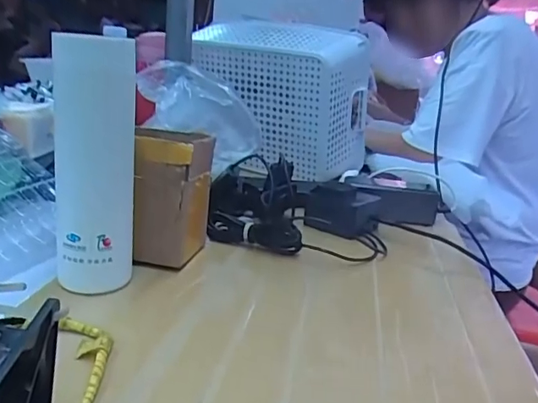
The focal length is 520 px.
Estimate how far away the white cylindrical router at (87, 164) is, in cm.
43.8
